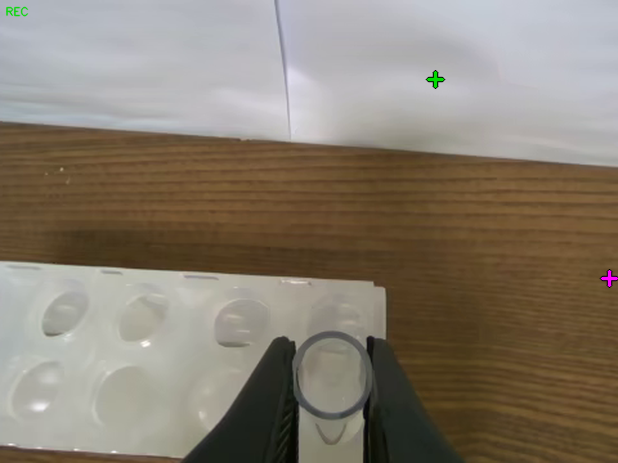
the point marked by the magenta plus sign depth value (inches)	9.1
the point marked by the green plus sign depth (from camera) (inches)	9.1
